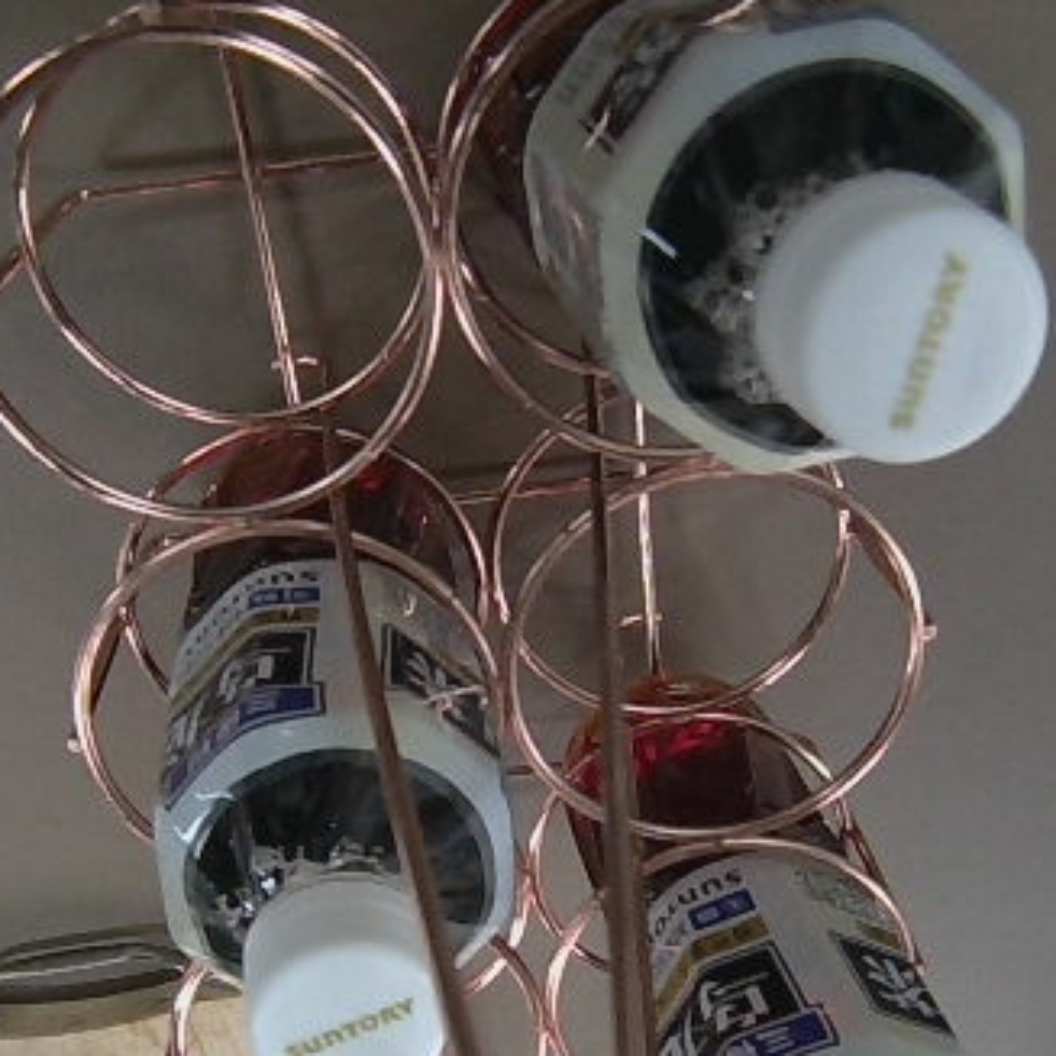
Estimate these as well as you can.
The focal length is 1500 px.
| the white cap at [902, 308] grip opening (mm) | 35 |
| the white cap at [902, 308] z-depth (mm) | 178 |
